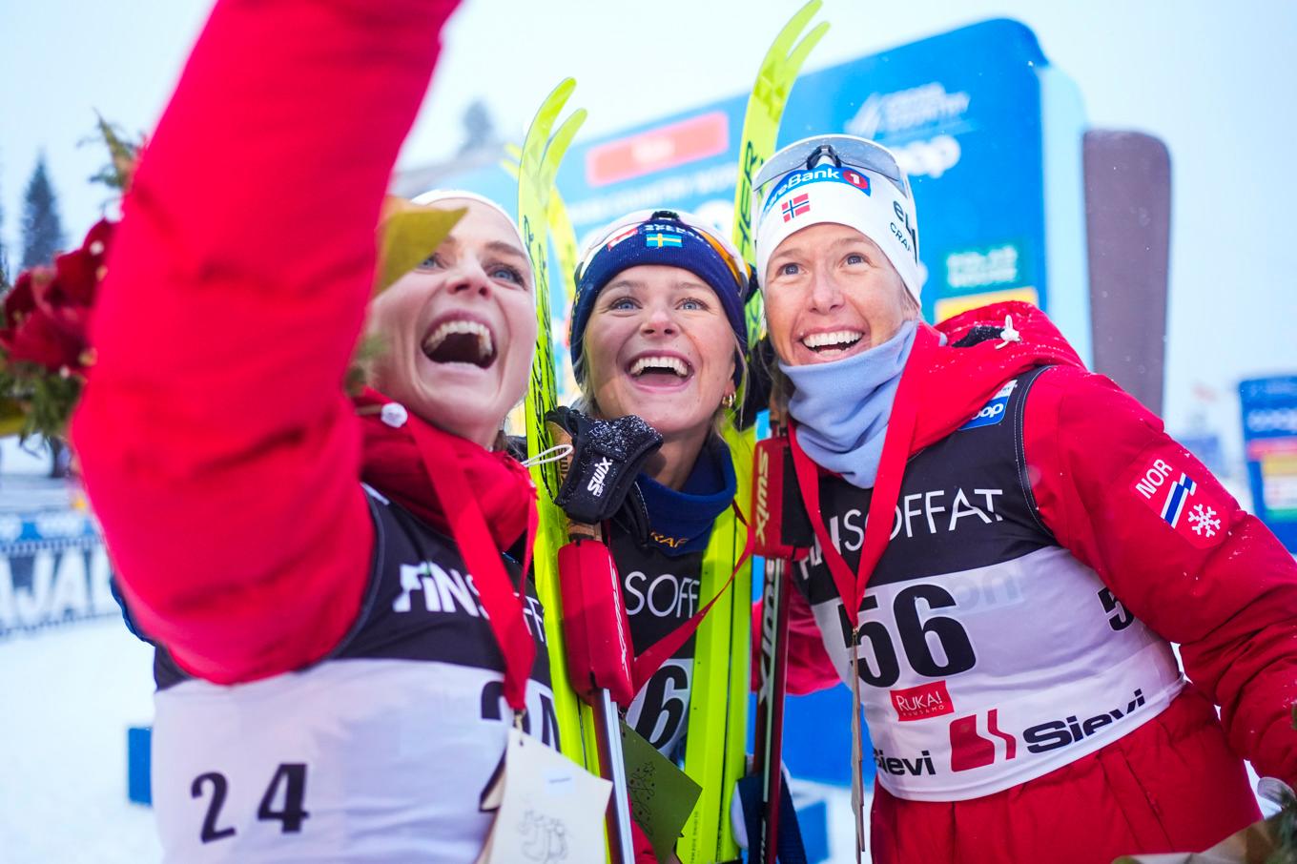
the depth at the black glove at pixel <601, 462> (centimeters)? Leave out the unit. 114.7
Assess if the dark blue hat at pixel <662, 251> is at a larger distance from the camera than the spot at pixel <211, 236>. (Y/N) Y
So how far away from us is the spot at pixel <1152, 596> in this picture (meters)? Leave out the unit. 1.064
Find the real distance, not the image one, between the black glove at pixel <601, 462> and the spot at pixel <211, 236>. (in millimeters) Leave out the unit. 612
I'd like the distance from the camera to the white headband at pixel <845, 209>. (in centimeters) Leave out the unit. 125.5
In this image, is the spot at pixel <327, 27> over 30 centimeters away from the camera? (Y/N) Y
